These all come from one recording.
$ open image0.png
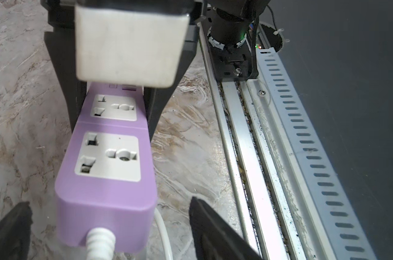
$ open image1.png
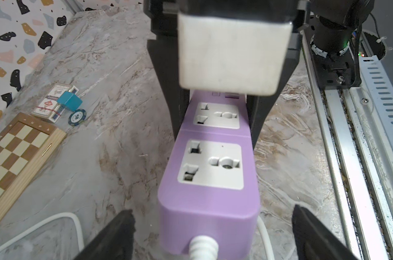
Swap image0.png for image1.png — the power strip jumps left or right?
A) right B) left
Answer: A
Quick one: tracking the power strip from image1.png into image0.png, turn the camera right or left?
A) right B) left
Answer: B
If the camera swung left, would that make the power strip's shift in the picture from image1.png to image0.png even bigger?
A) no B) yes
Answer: A
